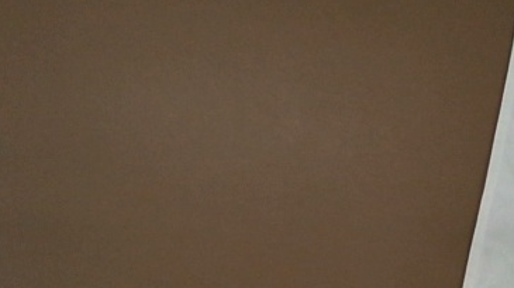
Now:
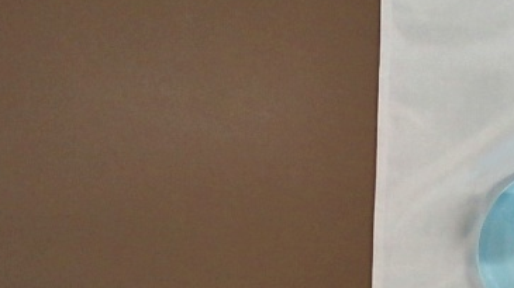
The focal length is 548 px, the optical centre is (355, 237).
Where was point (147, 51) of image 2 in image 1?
[248, 141]
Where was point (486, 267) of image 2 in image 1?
out of view
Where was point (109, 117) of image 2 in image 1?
[197, 199]
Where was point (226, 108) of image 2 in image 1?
[316, 212]
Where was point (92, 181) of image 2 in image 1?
[168, 259]
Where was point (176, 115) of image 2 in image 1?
[265, 210]
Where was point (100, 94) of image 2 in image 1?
[193, 176]
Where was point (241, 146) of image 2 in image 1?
[325, 252]
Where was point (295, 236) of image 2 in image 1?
out of view
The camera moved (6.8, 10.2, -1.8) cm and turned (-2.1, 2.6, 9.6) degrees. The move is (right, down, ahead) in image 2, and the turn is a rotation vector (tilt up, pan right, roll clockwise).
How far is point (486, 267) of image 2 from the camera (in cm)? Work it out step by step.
In image 1: out of view, so can't triangulate
Depth by eye ≈ 60.5 cm
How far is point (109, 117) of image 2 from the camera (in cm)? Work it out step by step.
In image 1: (197, 199)
Lens distortion: small
Without the rotation = (197, 199) rotated by (2.1, -2.6, -9.6) degrees = (163, 208)
Disparity in y = 208 - 117 = 91 px
Pixels from centre = 208 - 237 = -29 px
Depth = (focal length · move down - pixels from centre · move ahead) / disparity = (548 · 10.2 - (-29) · (-1.8)) / 91 = (5589.6 - 52.2) / 91 = 5537.4 / 91 = 60.9 cm
